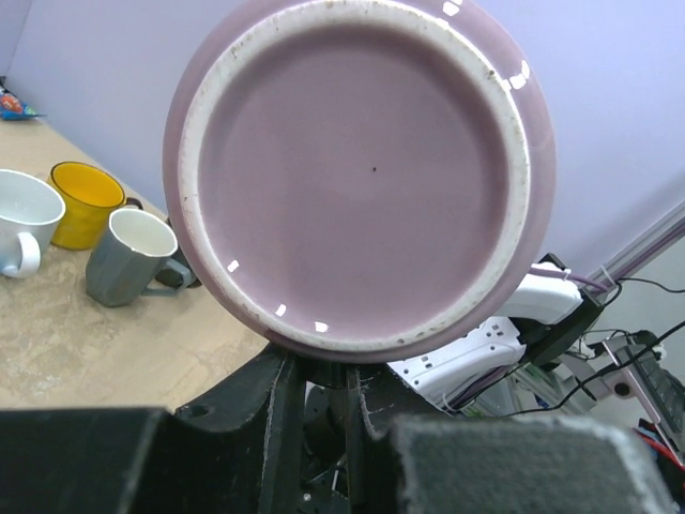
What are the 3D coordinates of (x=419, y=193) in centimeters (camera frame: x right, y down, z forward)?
(1.4, -1.4, 8.5)

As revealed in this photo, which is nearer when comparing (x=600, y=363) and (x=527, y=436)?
(x=527, y=436)

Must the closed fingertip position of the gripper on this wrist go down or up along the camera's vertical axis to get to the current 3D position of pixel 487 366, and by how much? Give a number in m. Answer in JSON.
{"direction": "down", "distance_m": 0.111}

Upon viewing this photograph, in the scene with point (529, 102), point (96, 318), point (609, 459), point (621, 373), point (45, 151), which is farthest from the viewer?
point (45, 151)

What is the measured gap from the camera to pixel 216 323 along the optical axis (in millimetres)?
640

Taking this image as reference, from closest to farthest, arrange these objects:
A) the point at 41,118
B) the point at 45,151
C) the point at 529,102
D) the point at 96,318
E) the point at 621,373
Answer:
the point at 529,102, the point at 96,318, the point at 621,373, the point at 45,151, the point at 41,118

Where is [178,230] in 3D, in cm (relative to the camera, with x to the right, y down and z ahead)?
(-3.9, -0.7, 9.6)

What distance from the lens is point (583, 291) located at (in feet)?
1.639

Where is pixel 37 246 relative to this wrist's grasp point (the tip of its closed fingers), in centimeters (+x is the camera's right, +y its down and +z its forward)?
(-32.1, -3.9, 28.7)

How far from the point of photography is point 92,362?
46.9 cm

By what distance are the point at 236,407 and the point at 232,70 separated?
0.064 meters

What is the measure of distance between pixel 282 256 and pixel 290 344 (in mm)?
23

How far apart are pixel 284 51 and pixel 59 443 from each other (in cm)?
7.3

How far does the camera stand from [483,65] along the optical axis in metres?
0.074

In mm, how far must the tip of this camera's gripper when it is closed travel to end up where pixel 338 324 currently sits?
54

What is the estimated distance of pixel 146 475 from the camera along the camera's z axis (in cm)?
3.3

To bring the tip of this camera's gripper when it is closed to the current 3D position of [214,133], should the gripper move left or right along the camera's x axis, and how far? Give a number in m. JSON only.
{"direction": "left", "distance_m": 0.020}

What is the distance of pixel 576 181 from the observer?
0.663m

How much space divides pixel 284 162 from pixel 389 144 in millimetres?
22

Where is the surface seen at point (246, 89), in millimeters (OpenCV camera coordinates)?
(-21, -34, 83)

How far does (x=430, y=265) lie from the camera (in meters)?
0.089

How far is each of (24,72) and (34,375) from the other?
0.613 metres

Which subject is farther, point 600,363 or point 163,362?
point 600,363

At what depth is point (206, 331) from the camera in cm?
61.5

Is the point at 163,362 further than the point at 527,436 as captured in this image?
Yes

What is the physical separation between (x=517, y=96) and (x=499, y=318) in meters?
0.510

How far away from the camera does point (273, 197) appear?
8.9 centimetres
